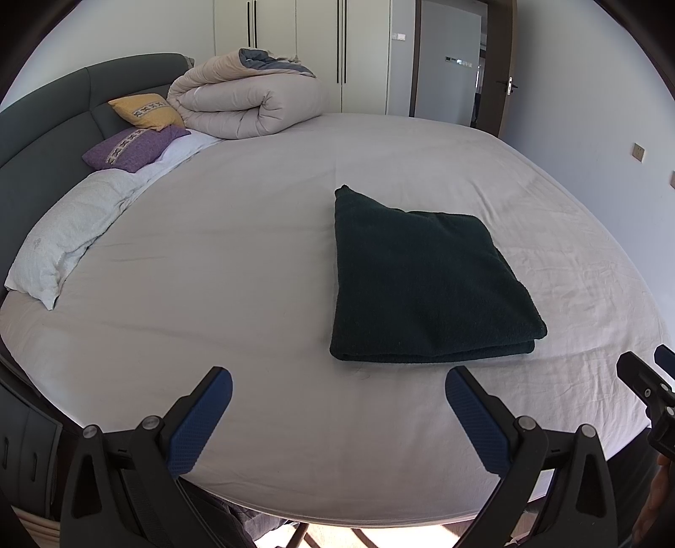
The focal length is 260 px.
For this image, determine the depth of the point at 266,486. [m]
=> Approximately 0.165 m.
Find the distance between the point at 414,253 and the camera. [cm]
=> The camera is 30.2 cm from the point at 414,253.
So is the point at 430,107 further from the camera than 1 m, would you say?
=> Yes.
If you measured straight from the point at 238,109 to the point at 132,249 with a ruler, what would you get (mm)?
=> My estimate is 846 mm.
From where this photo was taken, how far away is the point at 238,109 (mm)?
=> That's 859 mm.
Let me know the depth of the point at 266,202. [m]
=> 0.472 m or so.
